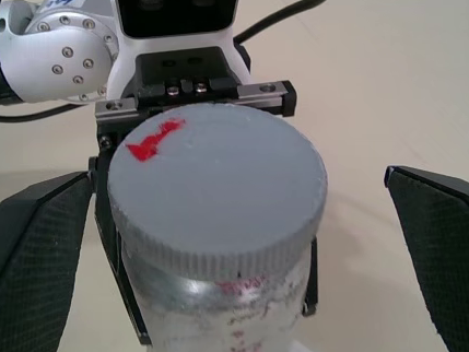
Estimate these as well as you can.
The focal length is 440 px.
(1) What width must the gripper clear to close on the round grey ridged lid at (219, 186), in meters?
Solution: Roughly 0.043 meters
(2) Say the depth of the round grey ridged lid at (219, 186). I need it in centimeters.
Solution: Roughly 8.5 centimeters
